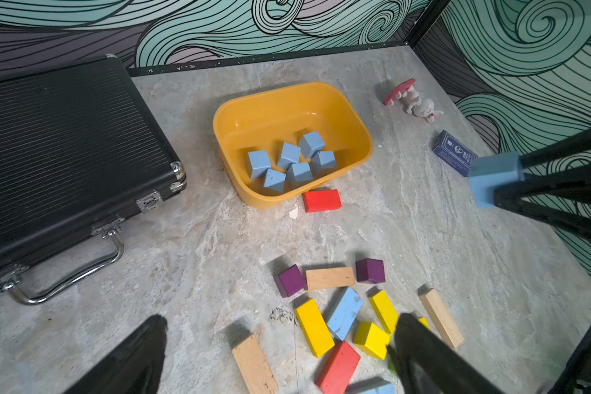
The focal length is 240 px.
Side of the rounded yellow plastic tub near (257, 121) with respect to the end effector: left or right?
left
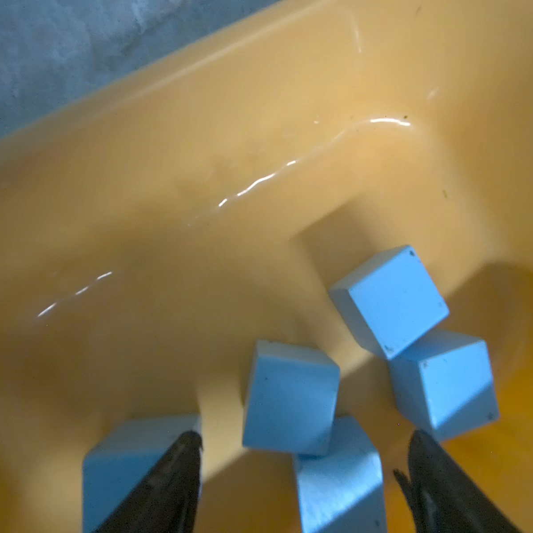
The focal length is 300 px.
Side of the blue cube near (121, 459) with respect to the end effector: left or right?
left
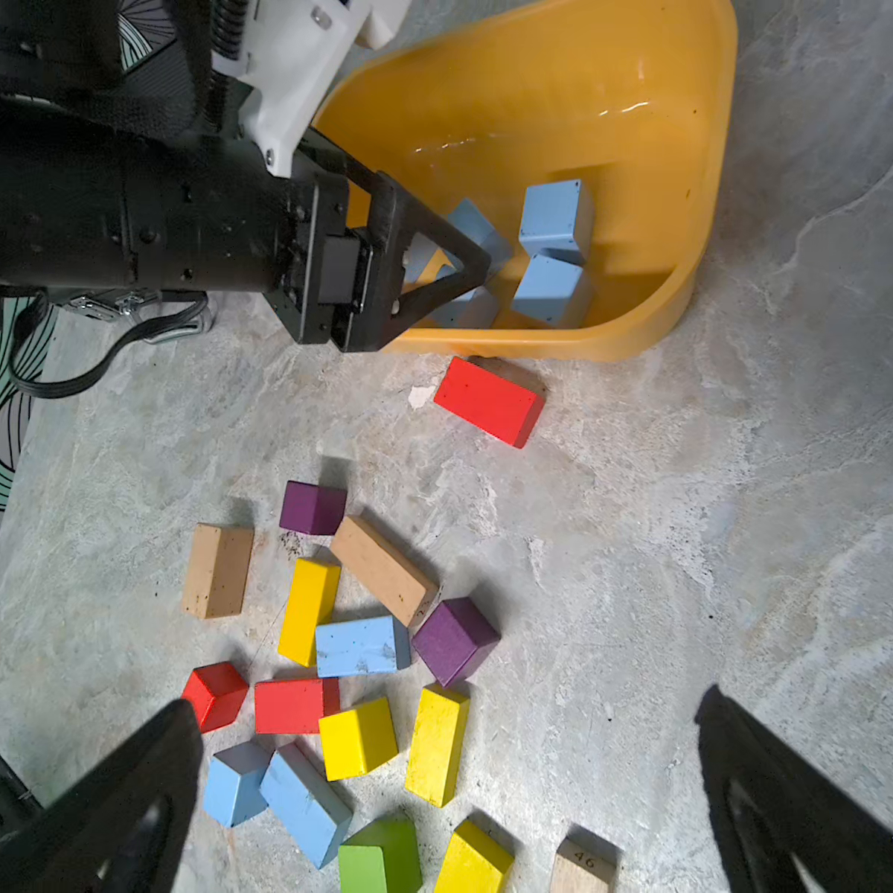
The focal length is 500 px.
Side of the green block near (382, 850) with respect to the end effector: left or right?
left
